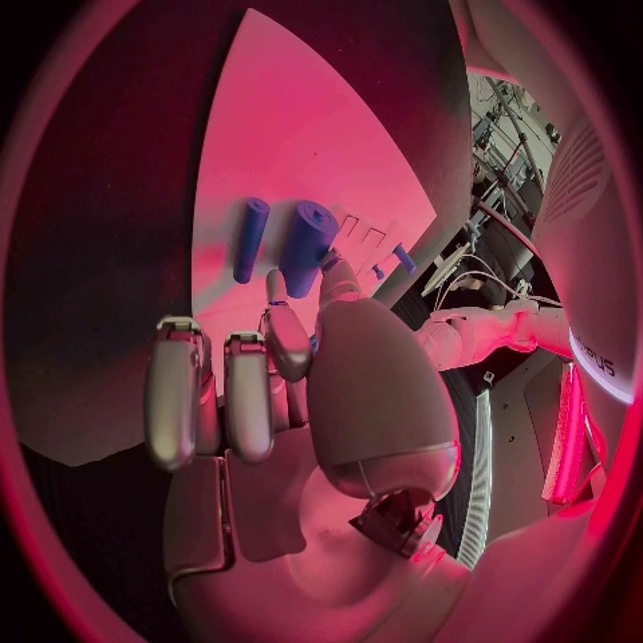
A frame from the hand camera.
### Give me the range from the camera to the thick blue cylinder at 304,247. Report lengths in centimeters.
11.8

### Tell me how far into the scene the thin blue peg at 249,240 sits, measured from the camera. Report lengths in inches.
4.0

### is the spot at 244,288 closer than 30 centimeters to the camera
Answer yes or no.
yes

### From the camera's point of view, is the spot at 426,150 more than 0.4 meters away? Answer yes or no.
no

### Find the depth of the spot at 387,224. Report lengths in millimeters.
211

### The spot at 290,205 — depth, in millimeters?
116

